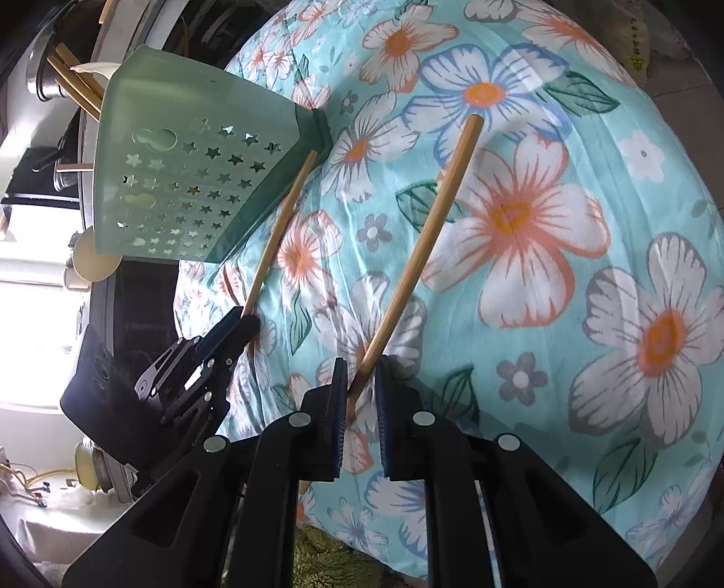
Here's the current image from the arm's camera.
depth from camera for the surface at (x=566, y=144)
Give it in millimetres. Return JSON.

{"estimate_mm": 64}

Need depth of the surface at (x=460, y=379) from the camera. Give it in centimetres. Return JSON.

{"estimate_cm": 9.5}

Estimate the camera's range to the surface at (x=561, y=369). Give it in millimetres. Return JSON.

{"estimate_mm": 70}

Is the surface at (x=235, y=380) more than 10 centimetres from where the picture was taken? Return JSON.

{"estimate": true}

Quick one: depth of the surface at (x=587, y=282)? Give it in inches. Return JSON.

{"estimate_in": 2.6}

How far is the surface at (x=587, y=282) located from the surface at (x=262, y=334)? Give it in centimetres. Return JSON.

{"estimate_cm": 19.4}

